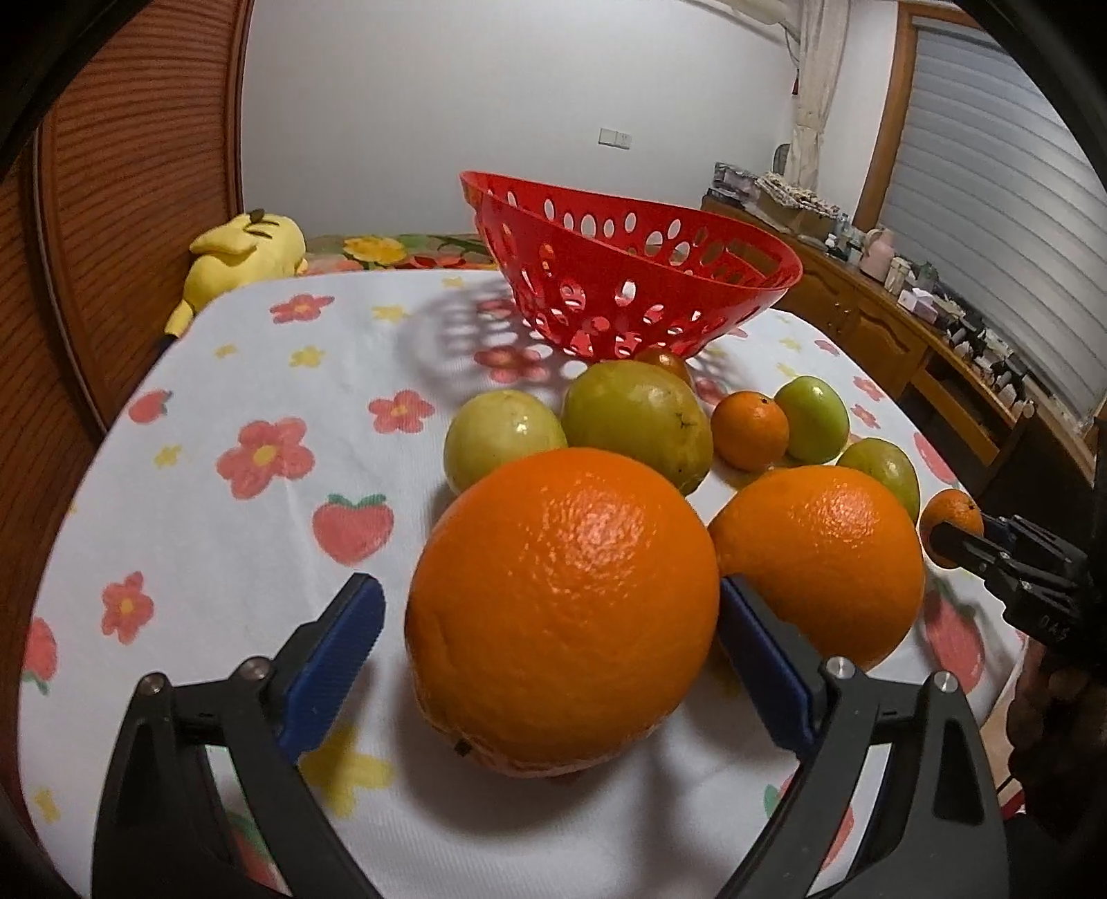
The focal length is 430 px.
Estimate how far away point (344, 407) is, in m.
0.207
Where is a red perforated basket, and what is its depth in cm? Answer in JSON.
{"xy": [609, 276], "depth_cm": 18.9}
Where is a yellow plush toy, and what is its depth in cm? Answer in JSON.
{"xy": [255, 245], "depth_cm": 67.7}
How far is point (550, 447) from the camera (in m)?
0.148
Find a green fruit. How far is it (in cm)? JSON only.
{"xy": [628, 407], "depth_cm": 15.7}
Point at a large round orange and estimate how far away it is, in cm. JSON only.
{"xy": [562, 604], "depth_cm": 7.3}
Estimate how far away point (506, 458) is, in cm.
13.7
